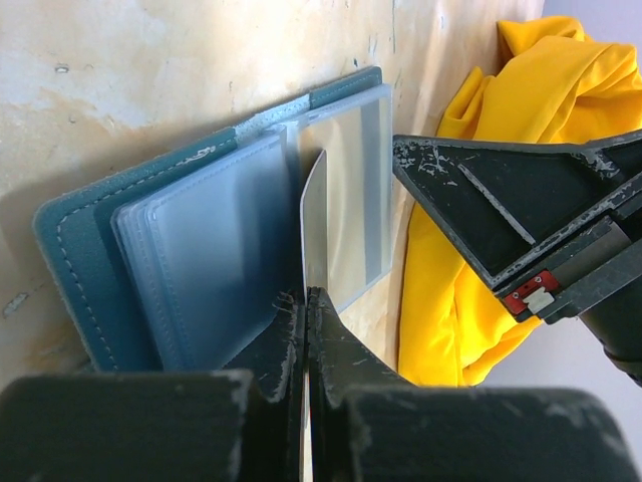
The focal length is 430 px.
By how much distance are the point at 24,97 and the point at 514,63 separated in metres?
0.29

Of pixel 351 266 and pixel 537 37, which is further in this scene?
pixel 537 37

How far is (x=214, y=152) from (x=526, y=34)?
329 mm

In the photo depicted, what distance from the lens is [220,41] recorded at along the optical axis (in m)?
0.12

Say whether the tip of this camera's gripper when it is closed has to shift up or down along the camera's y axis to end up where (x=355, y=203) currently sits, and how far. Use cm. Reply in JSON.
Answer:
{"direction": "up", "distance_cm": 3.5}

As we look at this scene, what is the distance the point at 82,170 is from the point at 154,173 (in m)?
0.01

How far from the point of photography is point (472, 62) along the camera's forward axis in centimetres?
31.6

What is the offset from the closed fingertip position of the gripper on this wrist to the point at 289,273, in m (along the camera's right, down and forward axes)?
(-0.006, -0.008, 0.003)

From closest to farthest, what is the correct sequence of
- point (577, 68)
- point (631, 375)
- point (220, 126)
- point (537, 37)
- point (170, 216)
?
point (170, 216) → point (220, 126) → point (631, 375) → point (577, 68) → point (537, 37)

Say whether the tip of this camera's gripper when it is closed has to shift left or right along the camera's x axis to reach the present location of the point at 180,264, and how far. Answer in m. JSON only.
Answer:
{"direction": "left", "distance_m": 0.029}

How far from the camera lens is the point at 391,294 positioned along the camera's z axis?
0.888 ft

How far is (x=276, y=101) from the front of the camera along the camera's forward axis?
0.471 feet

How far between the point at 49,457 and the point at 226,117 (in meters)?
0.11

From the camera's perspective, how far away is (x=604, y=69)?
0.25m

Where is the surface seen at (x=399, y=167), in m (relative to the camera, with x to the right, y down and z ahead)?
(0.035, -0.033, 0.198)

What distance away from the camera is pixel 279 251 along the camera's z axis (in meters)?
0.14

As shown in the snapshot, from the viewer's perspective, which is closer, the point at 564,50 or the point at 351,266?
the point at 351,266

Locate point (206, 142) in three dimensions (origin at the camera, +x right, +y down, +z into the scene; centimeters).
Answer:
(-3.0, -2.6, 11.3)

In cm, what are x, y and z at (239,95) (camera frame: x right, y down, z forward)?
(-2.5, -4.3, 12.9)

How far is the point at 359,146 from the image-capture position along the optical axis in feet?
0.57

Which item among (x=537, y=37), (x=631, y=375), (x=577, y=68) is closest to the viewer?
(x=631, y=375)

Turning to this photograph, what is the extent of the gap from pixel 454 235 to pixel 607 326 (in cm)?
7.1

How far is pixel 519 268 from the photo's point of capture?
17.1 centimetres

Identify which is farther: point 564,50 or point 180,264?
point 564,50

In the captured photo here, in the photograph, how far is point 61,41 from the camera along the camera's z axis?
84mm

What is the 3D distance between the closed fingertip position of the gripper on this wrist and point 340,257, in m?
0.04
